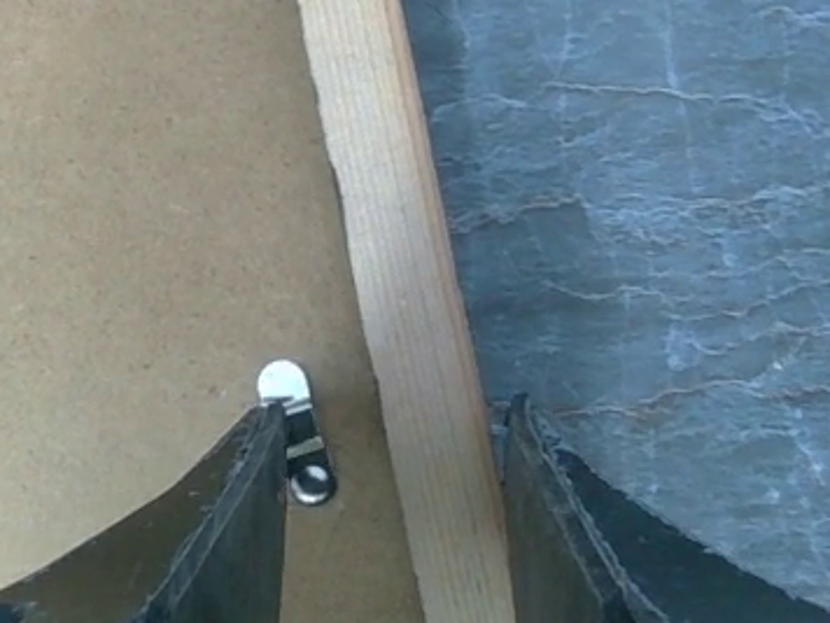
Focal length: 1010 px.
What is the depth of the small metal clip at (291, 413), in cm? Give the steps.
True size ≈ 2.4 cm
Edges: (276, 363), (320, 503)
Size in pixels = √((320 − 276)² + (503 − 363)²) = 147 px
Depth = focal length × true size ÷ size in pixels = 1010 × 2.4 ÷ 147 = 16.5 cm
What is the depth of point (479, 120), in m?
0.17
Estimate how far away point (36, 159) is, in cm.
16.5
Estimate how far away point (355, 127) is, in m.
0.15
